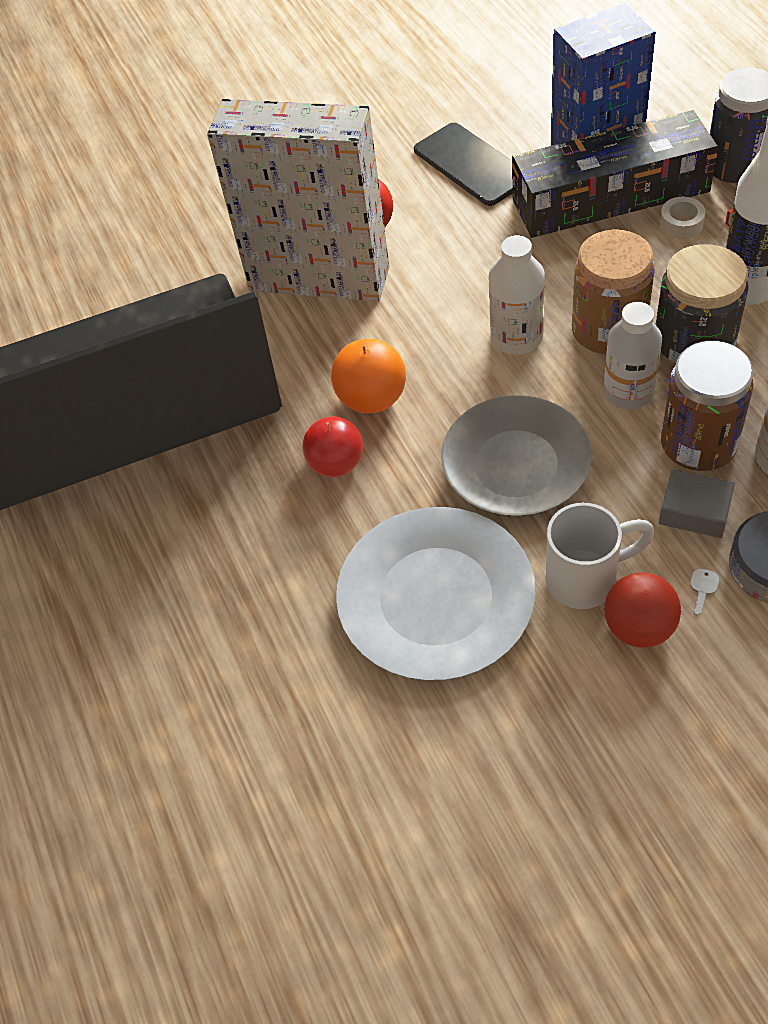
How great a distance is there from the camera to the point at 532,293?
118.8 cm

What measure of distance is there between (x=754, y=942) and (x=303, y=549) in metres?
0.530

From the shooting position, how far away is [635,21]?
1290 millimetres

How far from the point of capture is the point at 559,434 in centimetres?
118.0

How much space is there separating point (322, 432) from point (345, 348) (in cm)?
10.4

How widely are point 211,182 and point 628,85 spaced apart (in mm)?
520

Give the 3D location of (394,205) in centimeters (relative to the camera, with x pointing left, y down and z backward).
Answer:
(-1.3, -37.1, -141.0)

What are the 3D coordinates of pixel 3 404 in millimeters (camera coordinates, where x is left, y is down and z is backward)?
(344, -97, -1054)

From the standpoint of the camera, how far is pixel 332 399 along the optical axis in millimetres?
1249

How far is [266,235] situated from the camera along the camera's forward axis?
1271 mm

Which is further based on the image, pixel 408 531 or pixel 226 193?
pixel 226 193

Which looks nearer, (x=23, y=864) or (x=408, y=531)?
(x=23, y=864)

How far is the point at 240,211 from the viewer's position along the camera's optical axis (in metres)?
1.249

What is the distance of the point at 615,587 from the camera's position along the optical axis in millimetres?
1028

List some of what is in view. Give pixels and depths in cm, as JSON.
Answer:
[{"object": "bottle", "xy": [632, 358], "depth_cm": 113.8}]

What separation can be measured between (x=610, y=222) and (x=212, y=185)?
496 millimetres

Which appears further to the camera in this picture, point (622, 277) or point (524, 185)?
point (524, 185)

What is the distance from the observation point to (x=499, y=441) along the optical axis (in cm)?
119.1
